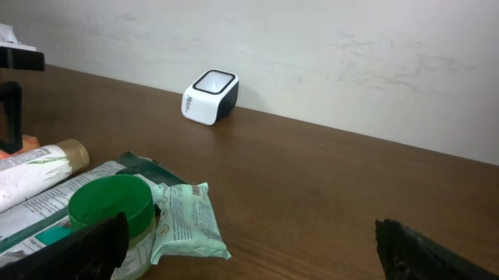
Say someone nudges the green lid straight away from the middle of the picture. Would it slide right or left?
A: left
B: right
A: left
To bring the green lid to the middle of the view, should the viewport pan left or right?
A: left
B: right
A: left
